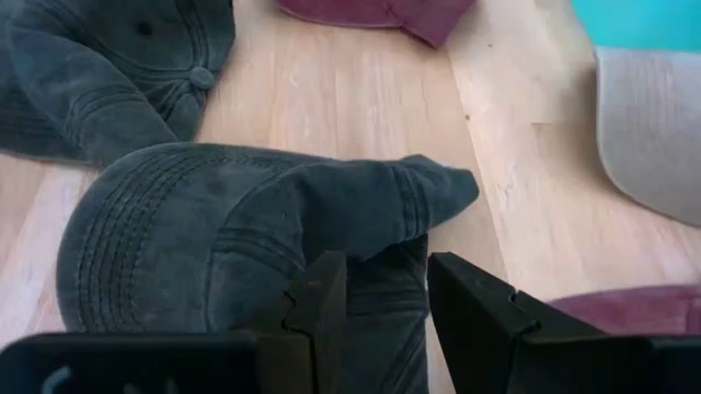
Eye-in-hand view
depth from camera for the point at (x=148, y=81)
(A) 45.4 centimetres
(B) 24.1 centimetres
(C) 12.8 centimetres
B

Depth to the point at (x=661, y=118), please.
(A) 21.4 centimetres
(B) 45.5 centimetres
A

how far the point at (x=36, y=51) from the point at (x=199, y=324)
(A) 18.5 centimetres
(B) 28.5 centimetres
A

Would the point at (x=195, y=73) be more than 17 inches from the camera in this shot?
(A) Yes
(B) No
B

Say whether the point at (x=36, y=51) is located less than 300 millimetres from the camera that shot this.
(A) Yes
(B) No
A

